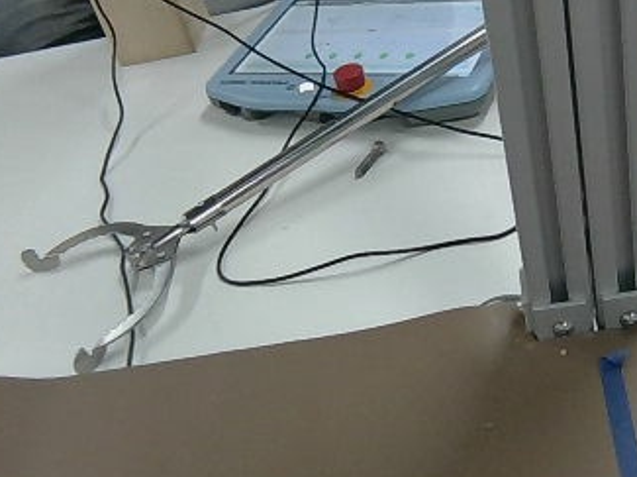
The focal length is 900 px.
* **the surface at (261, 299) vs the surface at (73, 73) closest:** The surface at (261, 299)
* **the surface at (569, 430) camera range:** 399 mm
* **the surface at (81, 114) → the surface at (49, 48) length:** 239 mm
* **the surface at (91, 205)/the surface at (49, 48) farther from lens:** The surface at (49, 48)
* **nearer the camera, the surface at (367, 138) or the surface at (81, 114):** The surface at (367, 138)
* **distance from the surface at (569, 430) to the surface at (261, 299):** 340 mm
